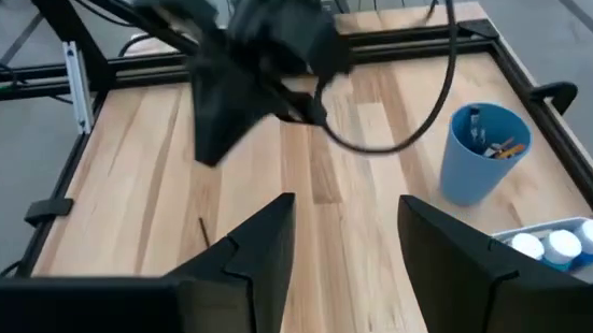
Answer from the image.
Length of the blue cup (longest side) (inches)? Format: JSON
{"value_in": 4.9}
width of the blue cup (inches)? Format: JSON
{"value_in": 3.2}
